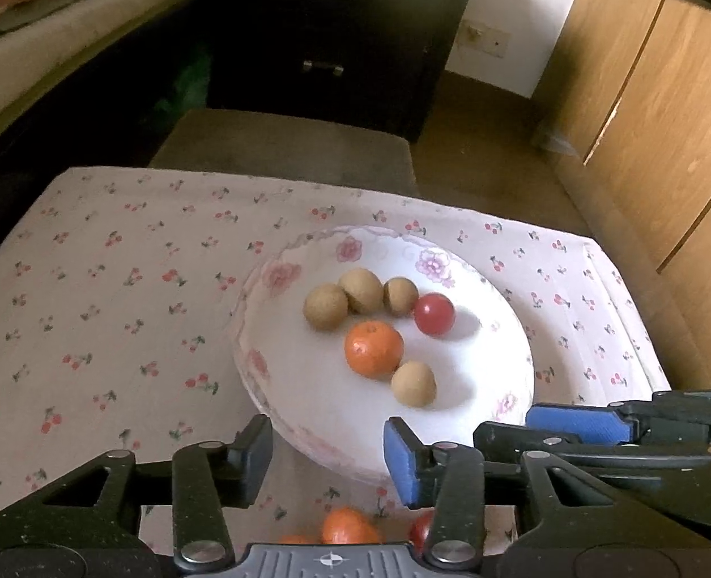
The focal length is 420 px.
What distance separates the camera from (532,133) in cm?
128.7

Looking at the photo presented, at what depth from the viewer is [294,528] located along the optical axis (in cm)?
18.5

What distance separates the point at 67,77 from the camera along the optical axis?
341mm

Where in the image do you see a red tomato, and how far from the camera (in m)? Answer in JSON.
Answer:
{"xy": [434, 314], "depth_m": 0.266}

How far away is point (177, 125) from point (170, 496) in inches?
17.62

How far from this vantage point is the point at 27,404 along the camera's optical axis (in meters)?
0.18

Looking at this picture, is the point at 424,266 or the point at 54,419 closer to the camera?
the point at 54,419

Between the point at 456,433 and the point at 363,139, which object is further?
the point at 363,139

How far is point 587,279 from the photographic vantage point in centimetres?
37.9

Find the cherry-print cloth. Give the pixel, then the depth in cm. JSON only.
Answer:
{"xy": [104, 314], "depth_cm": 23.8}

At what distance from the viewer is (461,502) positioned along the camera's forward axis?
72 mm

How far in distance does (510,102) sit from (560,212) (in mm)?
502

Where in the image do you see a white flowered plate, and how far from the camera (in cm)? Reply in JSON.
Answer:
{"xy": [264, 381], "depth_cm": 21.1}

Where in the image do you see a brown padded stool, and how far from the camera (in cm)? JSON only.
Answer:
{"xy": [286, 144], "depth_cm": 43.7}

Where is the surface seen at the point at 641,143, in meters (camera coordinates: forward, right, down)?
(0.793, 0.676, -0.358)

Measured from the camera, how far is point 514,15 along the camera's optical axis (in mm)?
1078

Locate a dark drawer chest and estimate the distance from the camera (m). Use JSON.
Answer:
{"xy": [332, 37], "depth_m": 0.825}

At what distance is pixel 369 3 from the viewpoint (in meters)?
0.77

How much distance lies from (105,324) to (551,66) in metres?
1.45

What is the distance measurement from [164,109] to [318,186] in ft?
1.66

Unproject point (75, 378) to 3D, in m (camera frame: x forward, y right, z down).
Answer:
(0.203, -0.162, 0.049)
